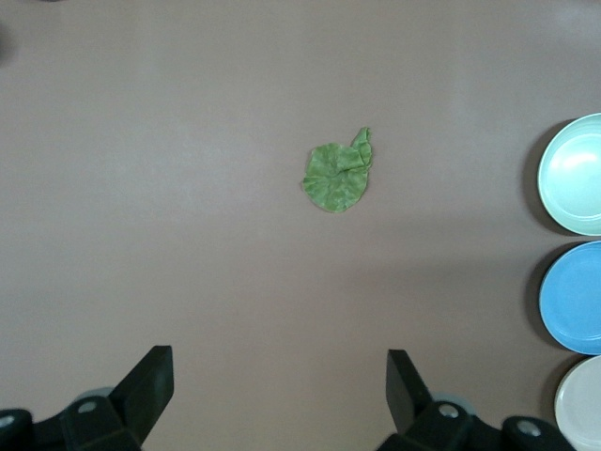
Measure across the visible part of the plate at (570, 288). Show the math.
True size ~ 16.4 cm
Edge pixels: (570, 250), (570, 349)
Apparent size = 349 - 250 = 99 px
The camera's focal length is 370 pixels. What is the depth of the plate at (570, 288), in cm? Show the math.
Depth = focal length * true size / apparent size = 370 * 16.4 / 99 = 61.3 cm
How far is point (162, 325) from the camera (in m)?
0.638
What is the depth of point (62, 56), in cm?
60.3
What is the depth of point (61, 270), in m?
0.634
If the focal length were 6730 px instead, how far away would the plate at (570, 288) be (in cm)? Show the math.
Depth = focal length * true size / apparent size = 6730 * 16.4 / 99 = 1114.9 cm
